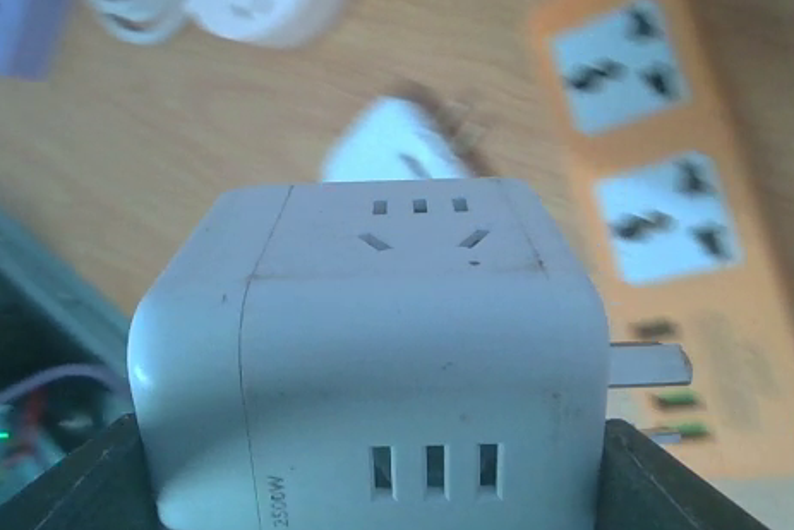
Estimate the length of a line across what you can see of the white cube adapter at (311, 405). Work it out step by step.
True span ≈ 5.5 cm
Opposite edges: (134, 405), (604, 405)
Apparent span = 604 − 134 = 470 px
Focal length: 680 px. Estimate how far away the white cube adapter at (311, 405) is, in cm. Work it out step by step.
Depth = focal length × true span / apparent span = 680 × 5.5 / 470 = 8.0 cm
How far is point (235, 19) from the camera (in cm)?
30.7
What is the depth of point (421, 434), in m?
0.078
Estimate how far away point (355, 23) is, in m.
0.304
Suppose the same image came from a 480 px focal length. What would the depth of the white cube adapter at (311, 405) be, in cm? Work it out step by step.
Depth = focal length × true span / apparent span = 480 × 5.5 / 470 = 5.6 cm
